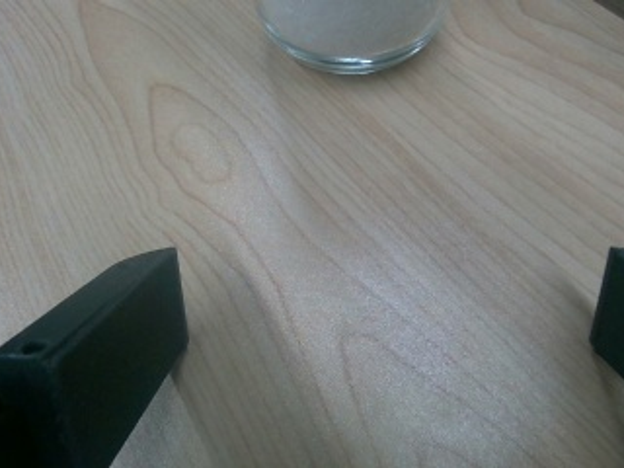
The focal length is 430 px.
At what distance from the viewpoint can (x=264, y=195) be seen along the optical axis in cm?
16.2

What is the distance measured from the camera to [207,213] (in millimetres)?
160

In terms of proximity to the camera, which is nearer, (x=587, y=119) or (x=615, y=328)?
(x=615, y=328)

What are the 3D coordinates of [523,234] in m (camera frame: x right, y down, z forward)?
(0.076, 0.000, 0.146)

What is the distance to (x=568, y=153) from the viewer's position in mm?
161

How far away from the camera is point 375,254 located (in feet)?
0.481

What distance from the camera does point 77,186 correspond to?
0.170m

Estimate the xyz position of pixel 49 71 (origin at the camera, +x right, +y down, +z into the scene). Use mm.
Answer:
(-118, -74, 203)

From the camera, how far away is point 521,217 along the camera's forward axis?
14.9 cm

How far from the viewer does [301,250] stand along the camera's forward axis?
150mm

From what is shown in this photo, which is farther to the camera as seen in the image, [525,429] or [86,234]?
[86,234]

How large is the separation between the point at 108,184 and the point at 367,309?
0.110m

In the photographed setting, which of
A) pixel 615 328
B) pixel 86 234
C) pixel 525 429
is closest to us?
pixel 615 328

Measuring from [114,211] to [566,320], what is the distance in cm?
16.3

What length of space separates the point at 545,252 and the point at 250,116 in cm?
12.8

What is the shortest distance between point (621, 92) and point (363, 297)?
150 mm

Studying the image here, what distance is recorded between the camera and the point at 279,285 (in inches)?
5.67

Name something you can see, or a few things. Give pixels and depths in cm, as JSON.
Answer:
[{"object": "pale wooden counter", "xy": [377, 293], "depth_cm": 14.0}]
